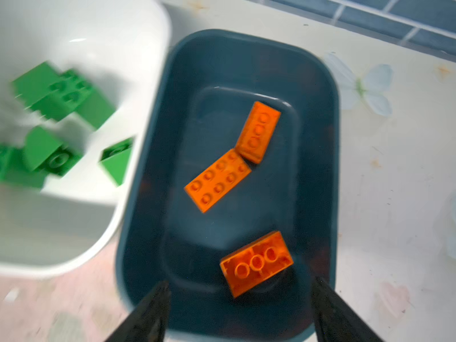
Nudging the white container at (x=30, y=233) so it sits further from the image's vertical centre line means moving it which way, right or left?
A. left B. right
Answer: A
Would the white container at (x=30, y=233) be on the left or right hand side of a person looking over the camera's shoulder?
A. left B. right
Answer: A
